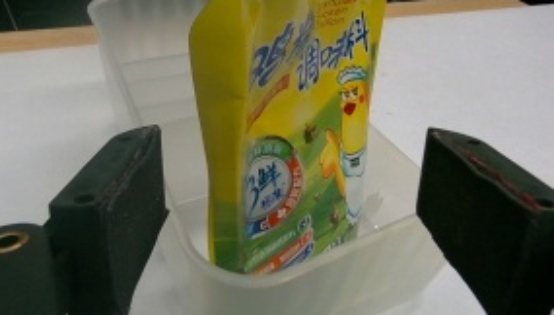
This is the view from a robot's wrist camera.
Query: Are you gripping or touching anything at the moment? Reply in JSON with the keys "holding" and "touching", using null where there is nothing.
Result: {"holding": null, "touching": null}
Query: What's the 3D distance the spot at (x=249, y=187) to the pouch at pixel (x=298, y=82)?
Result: 4.7 cm
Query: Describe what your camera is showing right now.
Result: A yellow and green packet with Chinese writing and a cartoon chicken stands in a translucent plastic container on a white surface, between two dark gripper fingers.
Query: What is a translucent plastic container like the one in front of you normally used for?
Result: It is normally used for storing or holding things.
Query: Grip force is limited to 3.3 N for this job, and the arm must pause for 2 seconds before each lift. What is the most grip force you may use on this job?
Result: I may use at most 3.3 N of grip force.
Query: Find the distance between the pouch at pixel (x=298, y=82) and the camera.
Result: 17.0 cm
